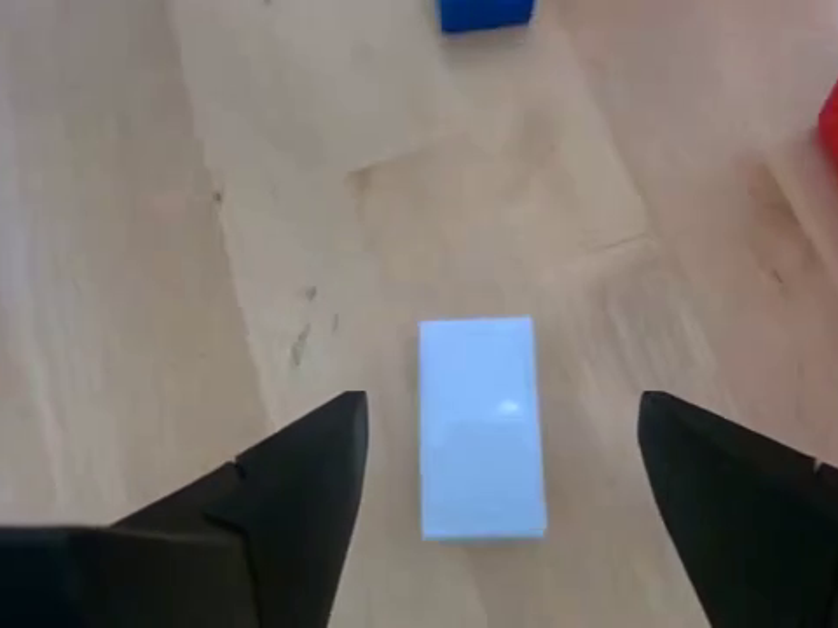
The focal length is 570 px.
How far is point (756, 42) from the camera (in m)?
0.21
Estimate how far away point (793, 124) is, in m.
0.20
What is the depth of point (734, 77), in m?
0.20
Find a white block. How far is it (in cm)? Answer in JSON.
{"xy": [480, 428], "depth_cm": 15.7}
